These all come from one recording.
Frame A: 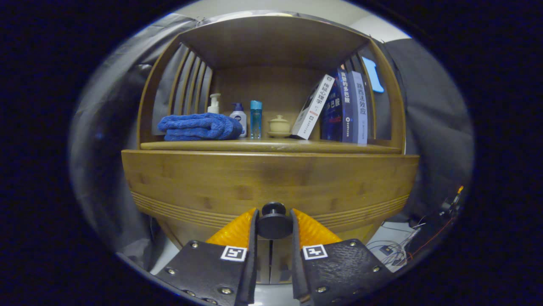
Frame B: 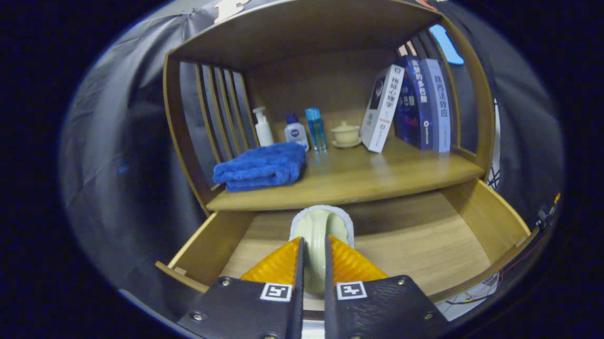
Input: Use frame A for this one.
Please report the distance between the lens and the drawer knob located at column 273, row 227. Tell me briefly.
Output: That's 4.6 inches.
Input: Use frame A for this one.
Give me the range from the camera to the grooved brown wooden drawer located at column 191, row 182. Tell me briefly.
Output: Maybe 6.0 inches.
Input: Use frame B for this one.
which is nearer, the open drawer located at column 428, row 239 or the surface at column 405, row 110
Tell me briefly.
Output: Looks like the open drawer located at column 428, row 239.
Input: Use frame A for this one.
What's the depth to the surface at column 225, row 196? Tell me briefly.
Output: 6.2 inches from the camera.
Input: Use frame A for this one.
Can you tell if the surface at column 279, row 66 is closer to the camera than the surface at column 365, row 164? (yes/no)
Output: No
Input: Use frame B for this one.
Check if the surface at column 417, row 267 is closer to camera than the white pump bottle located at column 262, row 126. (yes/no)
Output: Yes
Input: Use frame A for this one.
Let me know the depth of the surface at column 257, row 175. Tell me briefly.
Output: Estimated at 6.0 inches.
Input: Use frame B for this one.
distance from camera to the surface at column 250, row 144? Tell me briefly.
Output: It's 20.5 inches away.
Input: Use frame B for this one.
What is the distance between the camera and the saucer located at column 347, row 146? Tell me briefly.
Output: Somewhere near 17.8 inches.
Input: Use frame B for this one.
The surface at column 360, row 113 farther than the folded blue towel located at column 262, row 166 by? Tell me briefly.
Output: Looks like 8.1 inches.
